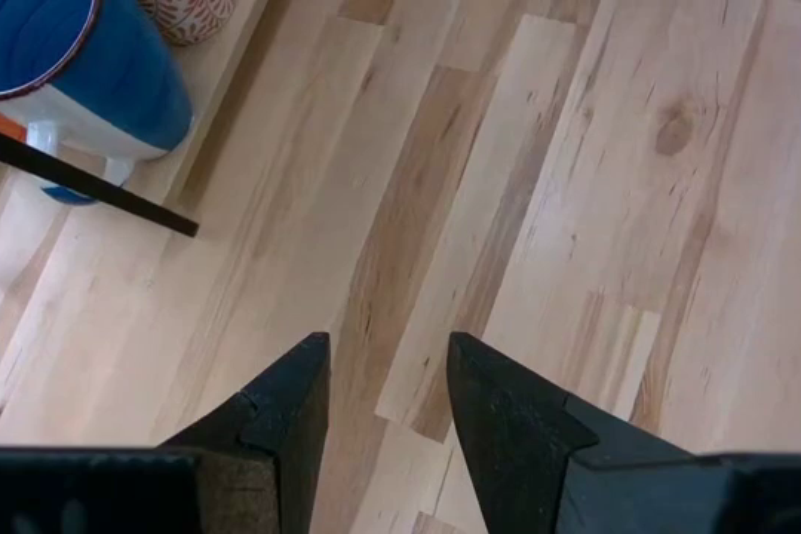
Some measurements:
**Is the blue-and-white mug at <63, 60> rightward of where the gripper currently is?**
no

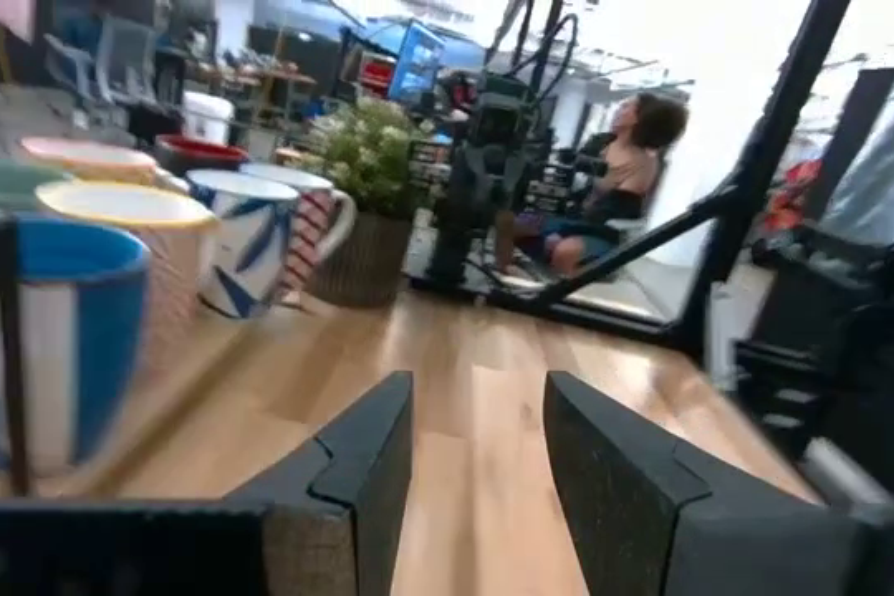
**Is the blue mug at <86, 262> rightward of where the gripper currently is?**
no

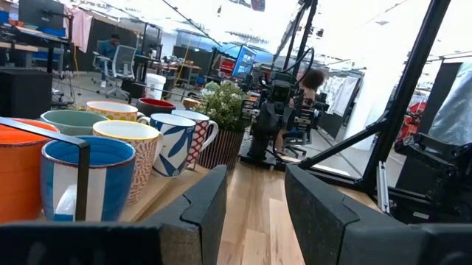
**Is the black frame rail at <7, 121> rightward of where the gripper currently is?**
no

